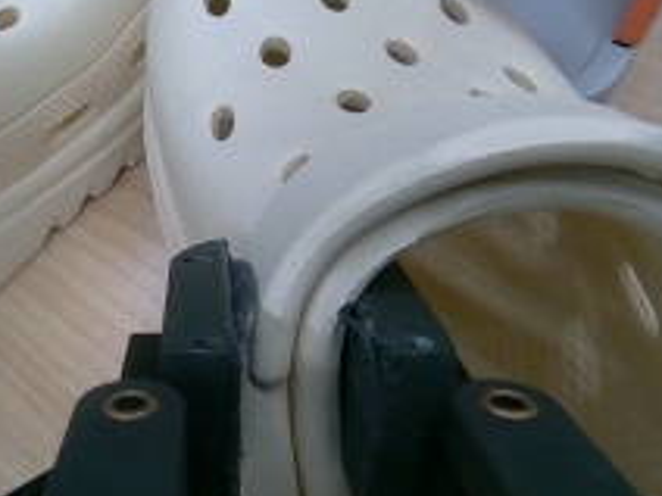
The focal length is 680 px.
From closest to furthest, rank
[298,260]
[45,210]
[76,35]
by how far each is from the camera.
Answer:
[298,260]
[76,35]
[45,210]

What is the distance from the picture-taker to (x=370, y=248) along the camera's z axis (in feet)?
0.292

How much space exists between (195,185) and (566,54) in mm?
137

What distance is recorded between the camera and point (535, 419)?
0.072m

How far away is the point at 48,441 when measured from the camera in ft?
0.612

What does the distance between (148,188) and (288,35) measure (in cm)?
9.0

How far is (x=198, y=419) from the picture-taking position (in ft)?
0.245

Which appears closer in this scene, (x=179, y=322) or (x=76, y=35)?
(x=179, y=322)

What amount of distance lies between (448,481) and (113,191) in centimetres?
17.6

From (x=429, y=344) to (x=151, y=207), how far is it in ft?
0.528

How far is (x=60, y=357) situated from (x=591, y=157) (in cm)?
16.4

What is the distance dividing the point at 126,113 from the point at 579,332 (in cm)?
14.7

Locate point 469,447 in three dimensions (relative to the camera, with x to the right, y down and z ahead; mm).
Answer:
(13, 20, 69)

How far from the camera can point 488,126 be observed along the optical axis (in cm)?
8.9

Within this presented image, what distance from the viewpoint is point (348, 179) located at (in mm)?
89

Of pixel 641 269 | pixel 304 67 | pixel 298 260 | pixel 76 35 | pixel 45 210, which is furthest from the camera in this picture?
pixel 45 210

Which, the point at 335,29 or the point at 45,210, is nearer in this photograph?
the point at 335,29

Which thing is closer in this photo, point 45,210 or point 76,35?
point 76,35

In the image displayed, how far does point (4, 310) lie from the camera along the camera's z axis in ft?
0.678

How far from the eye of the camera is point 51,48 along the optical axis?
0.182 meters

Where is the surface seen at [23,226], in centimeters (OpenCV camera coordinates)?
(-9.7, -0.7, 20.2)

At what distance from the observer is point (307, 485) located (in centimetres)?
8.9

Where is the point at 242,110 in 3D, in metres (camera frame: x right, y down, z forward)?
(-0.019, -0.028, 0.140)
